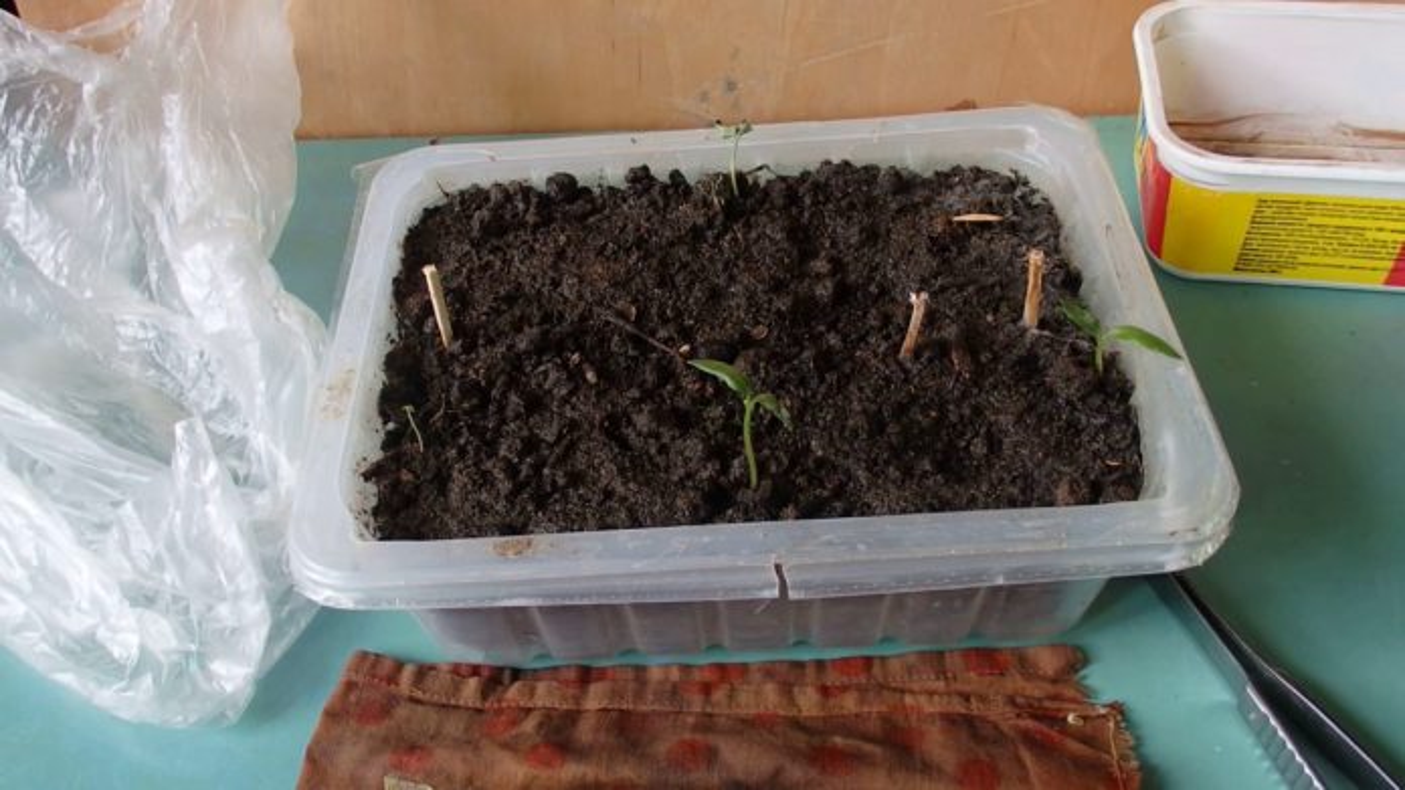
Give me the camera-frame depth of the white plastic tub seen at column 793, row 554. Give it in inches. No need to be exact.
14 inches from the camera.
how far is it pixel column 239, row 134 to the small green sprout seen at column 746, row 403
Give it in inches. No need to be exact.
7 inches
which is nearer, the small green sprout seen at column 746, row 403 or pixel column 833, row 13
The small green sprout seen at column 746, row 403, by the look of it.
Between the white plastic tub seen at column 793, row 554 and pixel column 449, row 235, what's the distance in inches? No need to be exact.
That's roughly 6 inches.
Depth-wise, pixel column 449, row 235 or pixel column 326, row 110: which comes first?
Pixel column 449, row 235 is the nearer one.
